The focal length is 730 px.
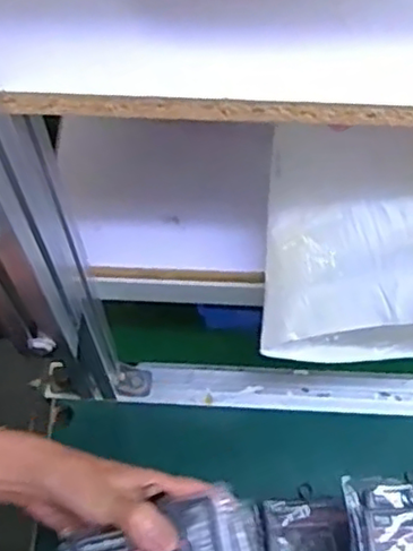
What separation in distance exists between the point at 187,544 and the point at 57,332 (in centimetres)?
16.6

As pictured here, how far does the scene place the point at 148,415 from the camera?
0.785m

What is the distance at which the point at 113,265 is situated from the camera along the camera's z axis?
0.591 metres

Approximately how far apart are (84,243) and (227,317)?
0.206m

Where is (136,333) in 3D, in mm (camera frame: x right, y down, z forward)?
(-77, 62, 795)

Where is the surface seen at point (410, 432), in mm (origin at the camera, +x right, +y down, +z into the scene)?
(213, 164, 772)

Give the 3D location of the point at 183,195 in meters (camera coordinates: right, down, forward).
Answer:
(-0.019, -0.066, 0.596)

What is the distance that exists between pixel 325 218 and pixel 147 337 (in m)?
0.340

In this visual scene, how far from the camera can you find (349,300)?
0.491m

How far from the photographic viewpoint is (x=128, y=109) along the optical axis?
0.339m

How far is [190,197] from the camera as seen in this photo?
59.6 centimetres

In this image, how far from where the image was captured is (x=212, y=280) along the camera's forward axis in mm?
594

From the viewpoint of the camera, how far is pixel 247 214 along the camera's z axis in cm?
58.4

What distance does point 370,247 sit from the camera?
1.610 feet

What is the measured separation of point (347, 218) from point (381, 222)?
0.024 meters

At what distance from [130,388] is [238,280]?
0.233 meters

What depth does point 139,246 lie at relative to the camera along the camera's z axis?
59.4 centimetres

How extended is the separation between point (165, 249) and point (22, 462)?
0.201 m
